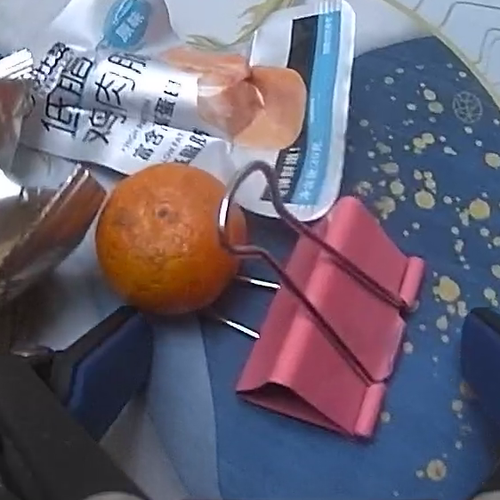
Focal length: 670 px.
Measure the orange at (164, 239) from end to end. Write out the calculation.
Physical size ≈ 3.6 cm
Endpoints: (151, 166), (177, 313)
Size in pixels = √((177 - 151)² + (313 - 166)²) = 149 px
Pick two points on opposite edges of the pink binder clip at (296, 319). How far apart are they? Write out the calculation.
Physical size ≈ 5.3 cm
Endpoints: (267, 407), (336, 203)
Size in pixels = √((336 - 267)² + (407 - 203)²) = 215 px
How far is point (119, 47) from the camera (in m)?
0.207
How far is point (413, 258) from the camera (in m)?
0.175
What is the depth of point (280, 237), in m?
0.177
